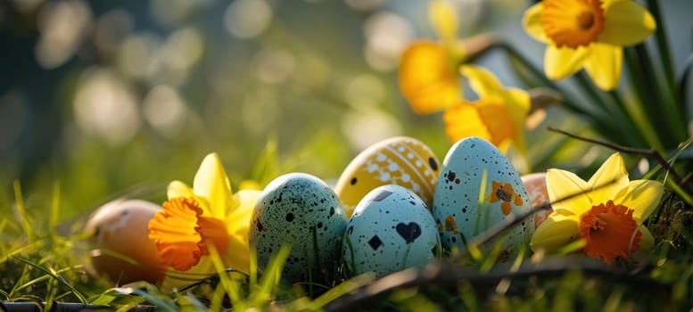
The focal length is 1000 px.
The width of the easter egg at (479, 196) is 4.2cm.
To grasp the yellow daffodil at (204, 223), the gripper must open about 6.0cm.
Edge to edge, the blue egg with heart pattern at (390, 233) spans 4.2cm.
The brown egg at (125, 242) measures 4.3cm across.
